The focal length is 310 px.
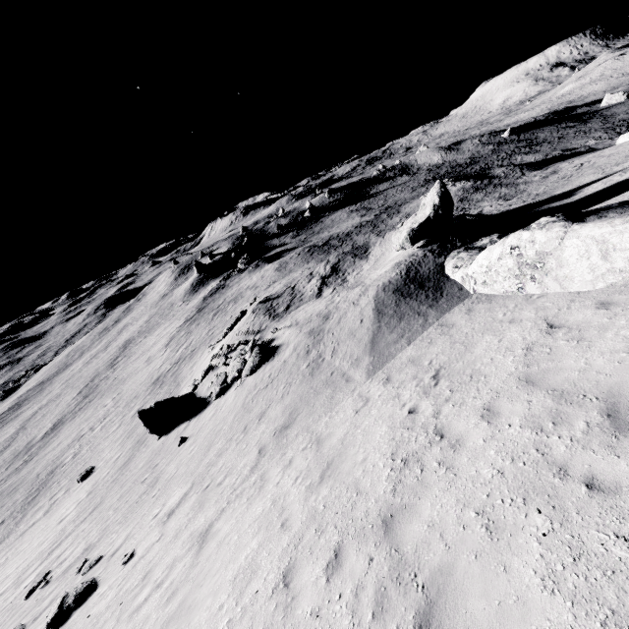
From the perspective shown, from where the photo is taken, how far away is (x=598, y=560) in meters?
3.47

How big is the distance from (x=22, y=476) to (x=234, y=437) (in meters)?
39.3

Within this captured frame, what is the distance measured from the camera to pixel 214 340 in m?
35.1

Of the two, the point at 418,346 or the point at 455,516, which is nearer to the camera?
the point at 455,516

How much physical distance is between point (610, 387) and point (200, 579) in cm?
947

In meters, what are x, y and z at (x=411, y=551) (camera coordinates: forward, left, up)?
(4.89, -1.50, -3.69)

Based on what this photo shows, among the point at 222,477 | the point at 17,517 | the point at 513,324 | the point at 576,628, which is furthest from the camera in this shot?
the point at 17,517

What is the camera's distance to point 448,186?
51.5 meters

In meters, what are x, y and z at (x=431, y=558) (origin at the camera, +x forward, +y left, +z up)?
(4.61, -1.72, -3.58)

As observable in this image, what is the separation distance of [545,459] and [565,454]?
10.8 inches

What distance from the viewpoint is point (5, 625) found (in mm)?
12438

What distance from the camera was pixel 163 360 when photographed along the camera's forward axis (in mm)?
42156

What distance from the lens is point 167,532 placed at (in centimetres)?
1055

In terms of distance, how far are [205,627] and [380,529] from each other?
396 centimetres

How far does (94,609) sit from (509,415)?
1276cm

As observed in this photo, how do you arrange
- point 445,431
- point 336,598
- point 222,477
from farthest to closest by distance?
point 222,477
point 445,431
point 336,598

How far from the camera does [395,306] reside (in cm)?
1428

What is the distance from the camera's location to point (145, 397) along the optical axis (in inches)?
1328

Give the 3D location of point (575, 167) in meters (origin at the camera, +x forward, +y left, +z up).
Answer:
(30.75, -25.51, 14.37)

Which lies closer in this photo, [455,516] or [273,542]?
[455,516]

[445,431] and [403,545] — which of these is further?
[445,431]

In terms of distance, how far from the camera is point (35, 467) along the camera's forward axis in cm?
3597

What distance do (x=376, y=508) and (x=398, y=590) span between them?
159 centimetres
